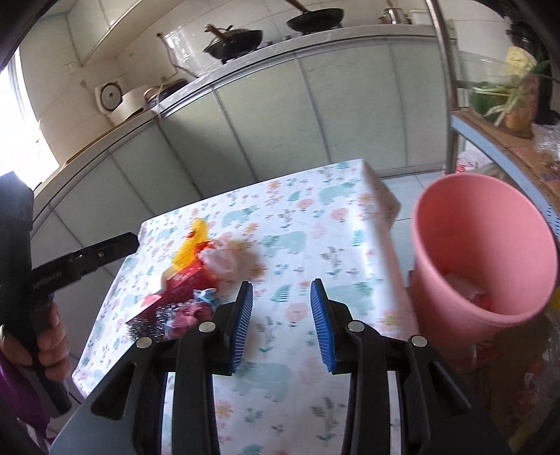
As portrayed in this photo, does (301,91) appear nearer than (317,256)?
No

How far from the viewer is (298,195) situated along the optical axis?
334 millimetres

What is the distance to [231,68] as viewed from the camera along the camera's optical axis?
70.4 cm

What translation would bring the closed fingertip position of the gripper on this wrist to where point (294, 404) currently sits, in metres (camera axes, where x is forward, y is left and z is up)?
(0.005, -0.010, -0.105)

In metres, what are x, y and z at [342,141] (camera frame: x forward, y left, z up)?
(0.913, -0.286, 0.416)

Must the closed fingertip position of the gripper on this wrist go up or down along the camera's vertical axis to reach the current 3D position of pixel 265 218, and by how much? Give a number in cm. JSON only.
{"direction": "up", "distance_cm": 5.7}

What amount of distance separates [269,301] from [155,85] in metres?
1.83

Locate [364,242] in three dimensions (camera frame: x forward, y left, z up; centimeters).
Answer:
(22.4, -9.1, -1.1)

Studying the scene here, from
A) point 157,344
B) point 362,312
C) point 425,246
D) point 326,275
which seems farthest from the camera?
point 425,246

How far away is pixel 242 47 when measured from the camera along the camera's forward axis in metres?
0.79

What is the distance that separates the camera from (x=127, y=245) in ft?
0.48

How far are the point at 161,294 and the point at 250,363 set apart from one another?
0.13 meters

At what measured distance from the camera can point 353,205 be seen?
26.9 centimetres

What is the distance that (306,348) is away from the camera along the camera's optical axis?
0.561 ft

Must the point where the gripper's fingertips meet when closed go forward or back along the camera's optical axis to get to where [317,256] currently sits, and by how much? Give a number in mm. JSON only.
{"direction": "forward", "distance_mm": 114}

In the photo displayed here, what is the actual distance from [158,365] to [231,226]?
288 millimetres

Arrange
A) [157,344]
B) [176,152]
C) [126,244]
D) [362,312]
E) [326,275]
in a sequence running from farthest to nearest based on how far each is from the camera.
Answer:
[176,152] > [326,275] > [362,312] > [126,244] > [157,344]

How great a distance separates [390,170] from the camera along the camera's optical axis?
97.2 cm

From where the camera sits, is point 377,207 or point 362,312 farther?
point 377,207

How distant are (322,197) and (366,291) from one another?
16.3 centimetres

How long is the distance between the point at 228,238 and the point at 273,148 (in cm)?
78.1

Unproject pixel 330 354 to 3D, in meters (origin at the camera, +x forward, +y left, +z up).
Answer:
(0.070, -0.019, -0.046)

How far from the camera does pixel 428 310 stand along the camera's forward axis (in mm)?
205

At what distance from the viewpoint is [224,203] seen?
0.39 m

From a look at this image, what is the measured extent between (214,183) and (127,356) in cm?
121.0

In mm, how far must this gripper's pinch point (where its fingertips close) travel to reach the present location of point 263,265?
134

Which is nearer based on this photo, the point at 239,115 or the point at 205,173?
the point at 239,115
